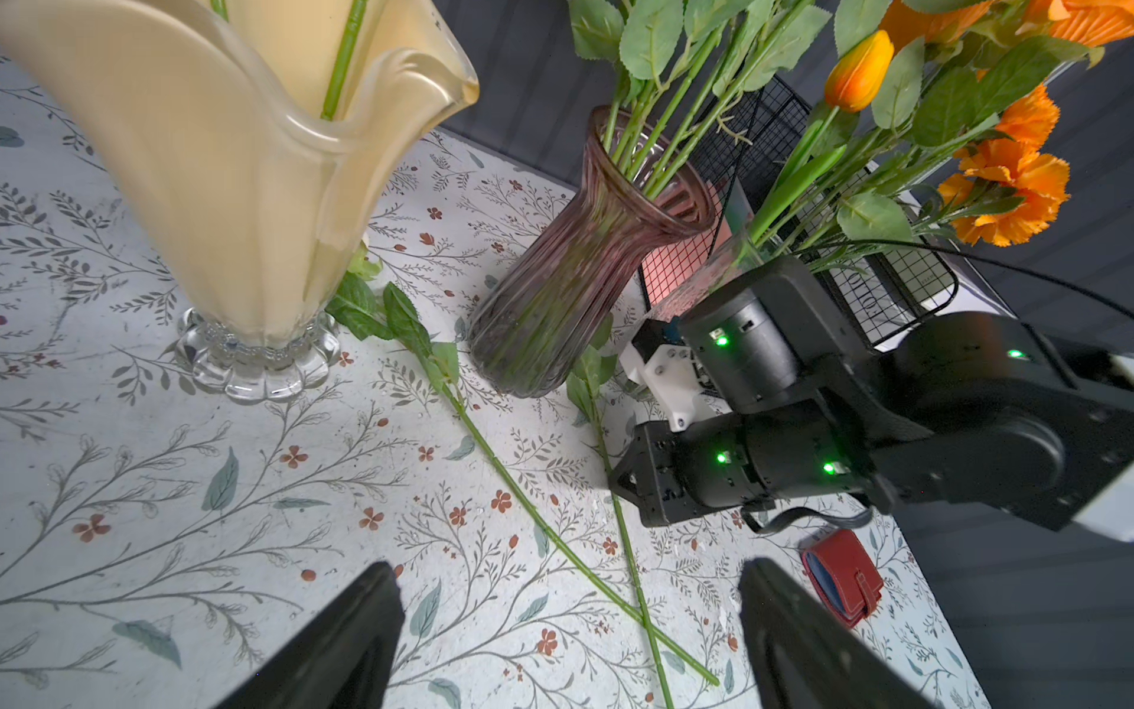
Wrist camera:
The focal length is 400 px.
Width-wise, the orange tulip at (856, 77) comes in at 32 mm.
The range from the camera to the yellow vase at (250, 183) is 137 mm.
